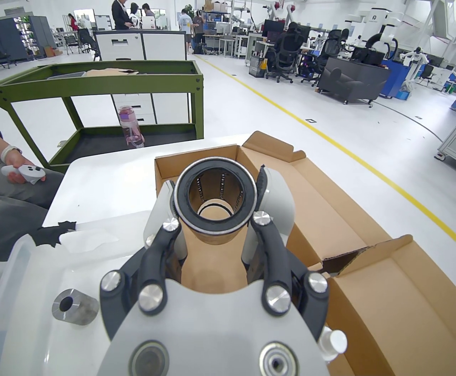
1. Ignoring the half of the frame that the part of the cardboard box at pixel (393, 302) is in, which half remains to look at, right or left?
left
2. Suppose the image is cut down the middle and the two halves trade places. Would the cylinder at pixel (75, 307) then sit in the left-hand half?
no
